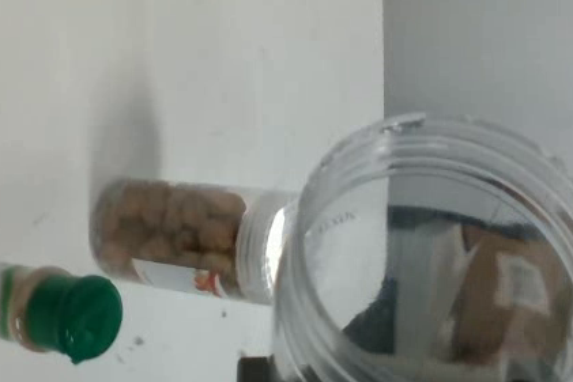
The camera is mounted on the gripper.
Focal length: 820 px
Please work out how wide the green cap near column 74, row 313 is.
3.8 centimeters
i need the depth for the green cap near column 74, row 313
33.3 centimeters
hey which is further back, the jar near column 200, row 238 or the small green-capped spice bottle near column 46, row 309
The jar
